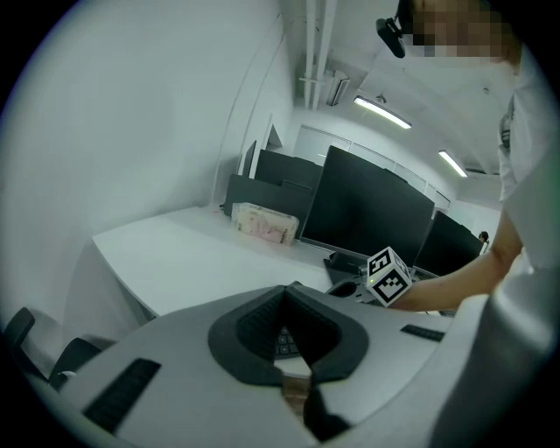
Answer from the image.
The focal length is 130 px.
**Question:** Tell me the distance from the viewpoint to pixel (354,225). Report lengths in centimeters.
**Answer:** 40.5 cm, roughly.

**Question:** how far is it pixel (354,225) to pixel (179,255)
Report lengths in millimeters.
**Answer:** It's about 564 mm.

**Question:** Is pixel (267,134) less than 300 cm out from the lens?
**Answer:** Yes.

